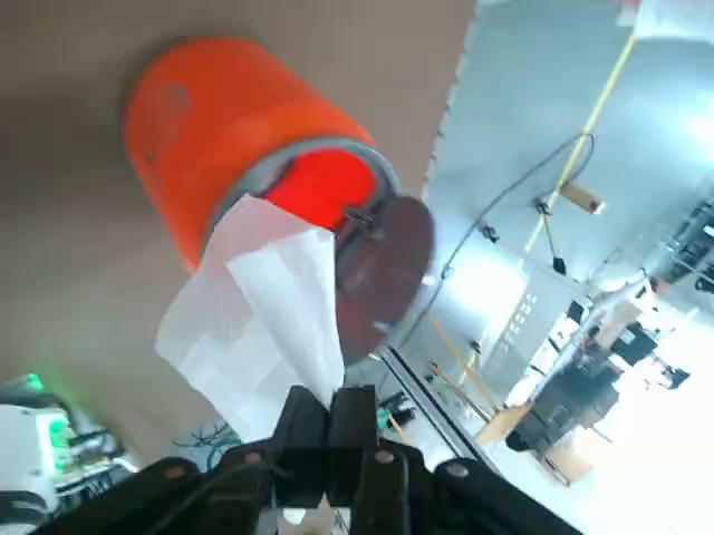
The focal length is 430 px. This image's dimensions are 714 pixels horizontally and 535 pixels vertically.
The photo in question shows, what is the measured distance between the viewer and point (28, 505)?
0.517 m

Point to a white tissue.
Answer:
(262, 308)

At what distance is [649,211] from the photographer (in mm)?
3694

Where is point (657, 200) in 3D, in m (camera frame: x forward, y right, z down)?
(3.619, 2.515, -0.611)

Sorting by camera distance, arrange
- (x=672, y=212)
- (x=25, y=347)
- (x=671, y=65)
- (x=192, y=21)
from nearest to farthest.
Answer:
(x=192, y=21)
(x=25, y=347)
(x=671, y=65)
(x=672, y=212)

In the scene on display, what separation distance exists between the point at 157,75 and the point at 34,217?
186 mm

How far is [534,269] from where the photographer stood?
233.9cm

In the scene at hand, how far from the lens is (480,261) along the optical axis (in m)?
2.597

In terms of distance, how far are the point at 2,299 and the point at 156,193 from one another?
0.243 metres

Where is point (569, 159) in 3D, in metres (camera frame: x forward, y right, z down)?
(2.433, 1.186, -0.638)

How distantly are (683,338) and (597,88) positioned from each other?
3470 millimetres

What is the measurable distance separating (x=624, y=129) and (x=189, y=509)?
10.164 ft

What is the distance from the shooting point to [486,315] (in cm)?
314.7

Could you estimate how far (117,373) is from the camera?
1.891 feet

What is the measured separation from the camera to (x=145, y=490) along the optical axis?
8.7 cm

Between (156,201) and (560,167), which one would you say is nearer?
(156,201)

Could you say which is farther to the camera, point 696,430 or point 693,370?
point 693,370

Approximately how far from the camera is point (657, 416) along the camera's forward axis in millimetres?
3918
